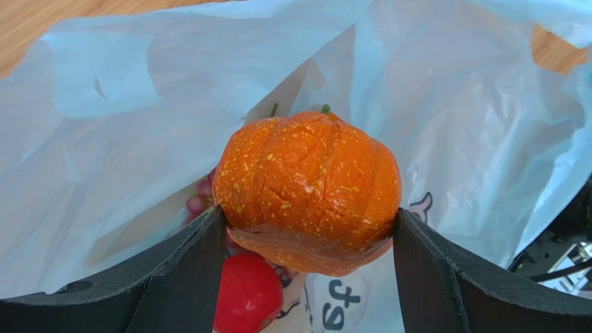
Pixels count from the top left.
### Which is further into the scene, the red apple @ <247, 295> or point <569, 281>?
point <569, 281>

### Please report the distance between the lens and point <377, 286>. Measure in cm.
26 centimeters

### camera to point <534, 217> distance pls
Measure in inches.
7 inches

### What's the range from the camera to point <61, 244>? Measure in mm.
218 millimeters

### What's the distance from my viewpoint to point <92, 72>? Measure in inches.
7 inches

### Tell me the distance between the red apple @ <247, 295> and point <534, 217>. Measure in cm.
24 centimeters

